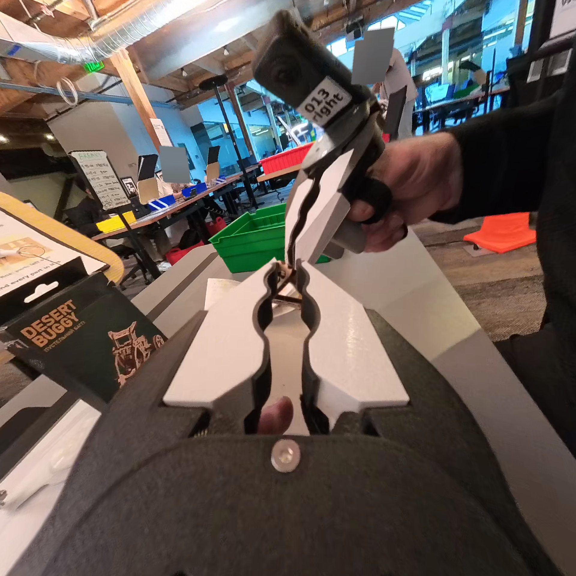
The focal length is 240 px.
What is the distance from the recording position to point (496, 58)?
4032 mm

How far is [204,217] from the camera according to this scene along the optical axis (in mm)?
3558

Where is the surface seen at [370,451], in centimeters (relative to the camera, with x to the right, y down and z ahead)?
(1.7, 3.4, 5.0)

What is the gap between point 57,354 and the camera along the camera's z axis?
0.213m

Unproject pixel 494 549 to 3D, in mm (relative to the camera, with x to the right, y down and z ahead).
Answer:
(33, 41, 38)

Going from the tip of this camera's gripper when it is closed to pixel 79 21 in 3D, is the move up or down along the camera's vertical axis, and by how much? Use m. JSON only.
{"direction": "up", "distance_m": 3.653}

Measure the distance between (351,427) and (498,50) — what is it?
676.3 cm

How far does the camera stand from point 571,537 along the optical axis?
0.139 metres

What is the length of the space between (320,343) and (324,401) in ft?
0.058

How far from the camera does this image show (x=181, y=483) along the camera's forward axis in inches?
1.79

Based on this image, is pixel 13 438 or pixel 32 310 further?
pixel 13 438

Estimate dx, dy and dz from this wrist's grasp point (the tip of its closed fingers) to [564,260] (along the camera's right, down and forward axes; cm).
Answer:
(20.9, -0.5, 3.1)

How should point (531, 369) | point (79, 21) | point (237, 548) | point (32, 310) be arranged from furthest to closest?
1. point (79, 21)
2. point (531, 369)
3. point (32, 310)
4. point (237, 548)

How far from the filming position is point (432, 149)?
193 mm

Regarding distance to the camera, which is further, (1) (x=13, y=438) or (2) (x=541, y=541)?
(1) (x=13, y=438)

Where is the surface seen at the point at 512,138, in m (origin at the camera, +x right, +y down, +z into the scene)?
(0.191, -0.128, 0.206)

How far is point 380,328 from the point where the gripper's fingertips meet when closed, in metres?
0.080

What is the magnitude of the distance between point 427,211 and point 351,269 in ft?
0.801

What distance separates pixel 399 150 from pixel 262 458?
0.218 metres

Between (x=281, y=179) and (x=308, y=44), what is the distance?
1.796 meters

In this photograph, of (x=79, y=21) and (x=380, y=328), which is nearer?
(x=380, y=328)

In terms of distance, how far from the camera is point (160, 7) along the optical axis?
9.277 feet

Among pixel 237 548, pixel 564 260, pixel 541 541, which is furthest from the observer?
pixel 564 260

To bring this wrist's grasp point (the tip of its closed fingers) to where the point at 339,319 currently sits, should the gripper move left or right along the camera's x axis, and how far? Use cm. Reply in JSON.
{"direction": "right", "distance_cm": 1.9}

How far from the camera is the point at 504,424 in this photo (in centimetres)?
19.3

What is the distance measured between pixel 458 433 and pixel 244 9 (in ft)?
15.958

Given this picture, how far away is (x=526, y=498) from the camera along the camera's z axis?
6.19 inches
